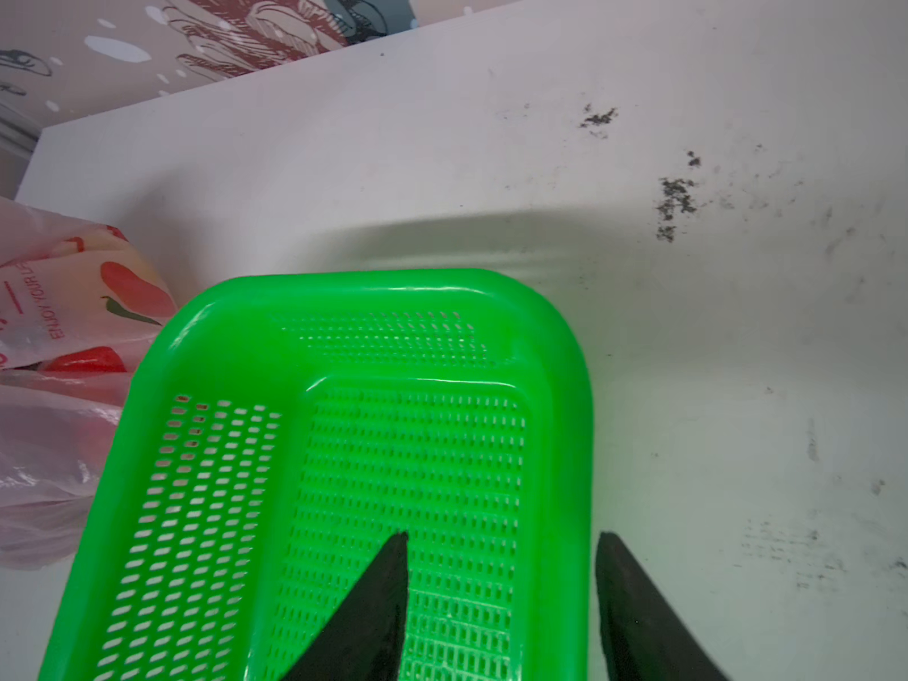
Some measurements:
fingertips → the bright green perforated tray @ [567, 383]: 78 mm.
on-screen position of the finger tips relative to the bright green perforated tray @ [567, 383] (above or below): Below.
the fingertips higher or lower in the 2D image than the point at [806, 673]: Higher.
